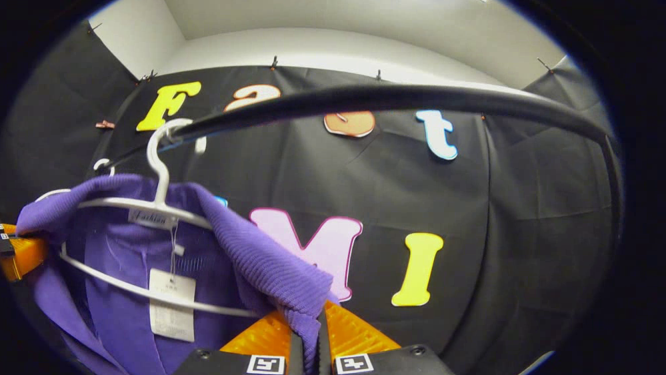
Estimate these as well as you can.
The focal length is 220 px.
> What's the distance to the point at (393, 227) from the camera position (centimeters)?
69.5cm.
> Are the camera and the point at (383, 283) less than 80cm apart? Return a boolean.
True
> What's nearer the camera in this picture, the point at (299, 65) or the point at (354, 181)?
The point at (354, 181).
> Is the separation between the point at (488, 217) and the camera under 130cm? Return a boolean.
True
